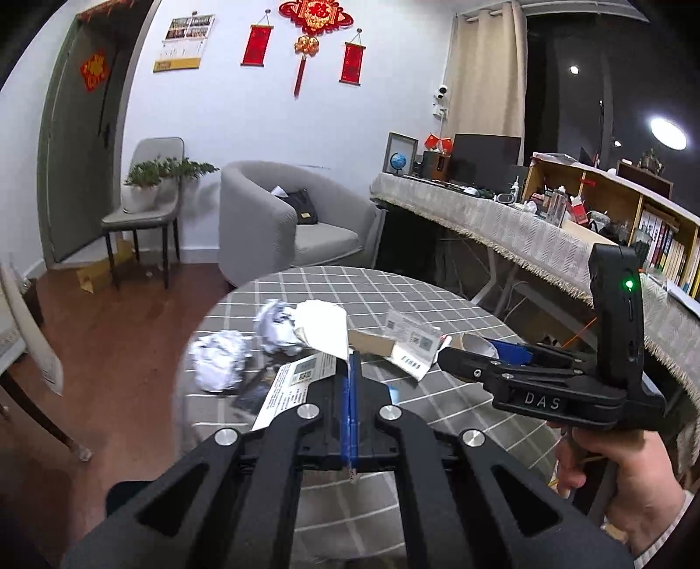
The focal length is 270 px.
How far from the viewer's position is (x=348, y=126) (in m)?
1.527

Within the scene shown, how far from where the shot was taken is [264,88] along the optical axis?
4.027ft

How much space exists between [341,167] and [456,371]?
1724mm

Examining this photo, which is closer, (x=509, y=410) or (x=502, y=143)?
(x=509, y=410)

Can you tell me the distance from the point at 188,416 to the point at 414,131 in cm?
205.5

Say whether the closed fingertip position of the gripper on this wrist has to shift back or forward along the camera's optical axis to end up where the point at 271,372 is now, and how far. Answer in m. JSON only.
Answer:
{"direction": "forward", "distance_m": 0.102}

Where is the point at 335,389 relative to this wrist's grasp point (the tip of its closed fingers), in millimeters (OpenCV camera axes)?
(-4, 2, -35)

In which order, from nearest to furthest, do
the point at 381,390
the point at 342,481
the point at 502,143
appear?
the point at 381,390 → the point at 342,481 → the point at 502,143

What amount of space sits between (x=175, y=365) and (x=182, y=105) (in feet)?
4.765

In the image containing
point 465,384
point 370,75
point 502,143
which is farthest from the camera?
point 370,75

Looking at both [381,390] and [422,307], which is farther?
[422,307]

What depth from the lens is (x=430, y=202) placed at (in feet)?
4.241

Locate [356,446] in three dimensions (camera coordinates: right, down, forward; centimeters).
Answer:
(0.3, 4.6, 7.0)

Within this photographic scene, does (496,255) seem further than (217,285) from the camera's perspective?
No

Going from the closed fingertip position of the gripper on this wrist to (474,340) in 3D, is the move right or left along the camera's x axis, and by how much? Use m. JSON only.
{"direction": "right", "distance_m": 0.115}

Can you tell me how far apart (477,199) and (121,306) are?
5.856ft

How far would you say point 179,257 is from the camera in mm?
1492

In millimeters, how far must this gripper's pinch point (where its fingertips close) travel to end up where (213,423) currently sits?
148

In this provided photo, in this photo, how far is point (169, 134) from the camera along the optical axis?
115.0cm

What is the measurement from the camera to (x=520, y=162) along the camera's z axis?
115.6 cm

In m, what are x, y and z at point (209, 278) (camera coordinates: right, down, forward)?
(-0.824, -0.068, 1.457)

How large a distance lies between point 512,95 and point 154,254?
250.0 centimetres

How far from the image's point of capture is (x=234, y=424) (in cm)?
19.1

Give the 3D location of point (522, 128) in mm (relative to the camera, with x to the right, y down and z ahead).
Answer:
(1004, -930, 1088)

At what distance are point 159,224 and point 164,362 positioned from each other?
639 mm

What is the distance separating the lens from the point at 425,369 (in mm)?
296

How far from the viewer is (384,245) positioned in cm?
174.6
